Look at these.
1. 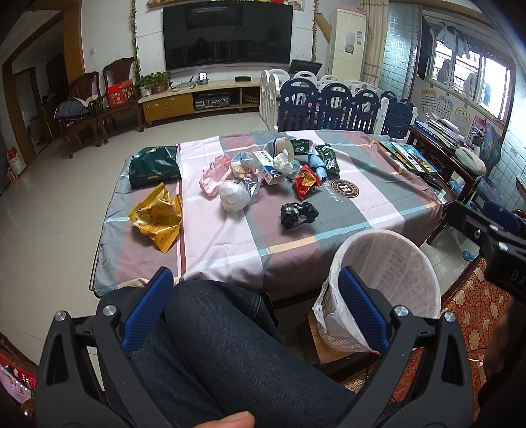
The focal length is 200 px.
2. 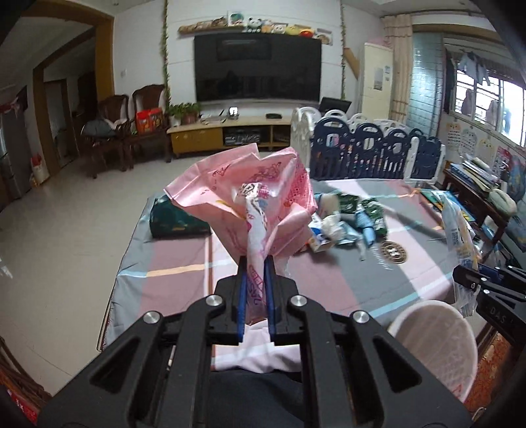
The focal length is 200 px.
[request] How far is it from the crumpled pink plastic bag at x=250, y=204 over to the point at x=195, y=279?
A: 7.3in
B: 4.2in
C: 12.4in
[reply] C
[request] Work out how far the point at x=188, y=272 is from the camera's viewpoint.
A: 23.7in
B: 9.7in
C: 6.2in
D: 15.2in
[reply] D
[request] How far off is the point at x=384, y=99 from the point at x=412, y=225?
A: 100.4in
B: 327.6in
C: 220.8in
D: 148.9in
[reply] A
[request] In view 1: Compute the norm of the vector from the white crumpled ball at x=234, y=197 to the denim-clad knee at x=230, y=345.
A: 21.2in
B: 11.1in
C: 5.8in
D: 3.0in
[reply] B
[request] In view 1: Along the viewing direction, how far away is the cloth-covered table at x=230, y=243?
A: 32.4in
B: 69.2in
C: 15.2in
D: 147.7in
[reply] C
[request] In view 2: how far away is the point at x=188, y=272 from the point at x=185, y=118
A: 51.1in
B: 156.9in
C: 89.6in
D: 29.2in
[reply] C
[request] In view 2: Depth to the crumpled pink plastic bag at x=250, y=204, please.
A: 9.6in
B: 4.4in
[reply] B
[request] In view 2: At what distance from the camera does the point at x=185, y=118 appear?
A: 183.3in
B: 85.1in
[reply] B
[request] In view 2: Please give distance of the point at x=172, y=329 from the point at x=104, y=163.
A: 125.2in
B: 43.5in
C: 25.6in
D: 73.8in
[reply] A
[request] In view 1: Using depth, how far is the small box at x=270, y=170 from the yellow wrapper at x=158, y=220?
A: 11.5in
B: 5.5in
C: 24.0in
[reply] A
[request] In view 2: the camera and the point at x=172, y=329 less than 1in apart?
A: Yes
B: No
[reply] B
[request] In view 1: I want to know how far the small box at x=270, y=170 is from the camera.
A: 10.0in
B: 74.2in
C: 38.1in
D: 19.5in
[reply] D
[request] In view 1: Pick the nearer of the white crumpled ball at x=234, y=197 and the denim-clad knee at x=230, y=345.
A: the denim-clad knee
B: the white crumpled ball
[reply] A
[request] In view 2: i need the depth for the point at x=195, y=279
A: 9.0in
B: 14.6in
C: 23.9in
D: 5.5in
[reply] B
